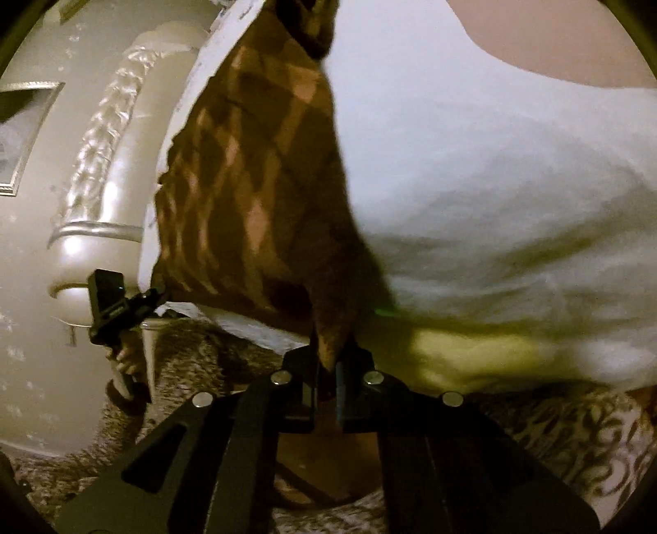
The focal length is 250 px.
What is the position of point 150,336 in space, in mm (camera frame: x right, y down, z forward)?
(-826, 330, 940)

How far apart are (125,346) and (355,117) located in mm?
462

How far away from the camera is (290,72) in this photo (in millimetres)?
125

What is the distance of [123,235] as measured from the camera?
864mm

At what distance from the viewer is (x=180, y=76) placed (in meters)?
0.999

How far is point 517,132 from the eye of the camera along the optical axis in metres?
0.055

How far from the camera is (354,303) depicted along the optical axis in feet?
0.406

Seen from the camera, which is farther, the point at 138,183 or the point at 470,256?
the point at 138,183

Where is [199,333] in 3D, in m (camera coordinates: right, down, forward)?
(-0.239, 0.126, 0.416)

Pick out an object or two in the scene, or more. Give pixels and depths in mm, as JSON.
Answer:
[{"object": "sheet", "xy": [493, 185], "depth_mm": 65}]

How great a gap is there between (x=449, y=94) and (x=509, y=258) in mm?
64

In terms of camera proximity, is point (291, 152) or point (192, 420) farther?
point (291, 152)

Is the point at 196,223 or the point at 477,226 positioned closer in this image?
the point at 477,226

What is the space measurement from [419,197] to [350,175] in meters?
0.037

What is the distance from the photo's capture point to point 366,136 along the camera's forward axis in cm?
10.0

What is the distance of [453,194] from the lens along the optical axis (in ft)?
0.249

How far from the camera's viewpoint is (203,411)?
0.207ft

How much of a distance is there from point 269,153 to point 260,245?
58mm
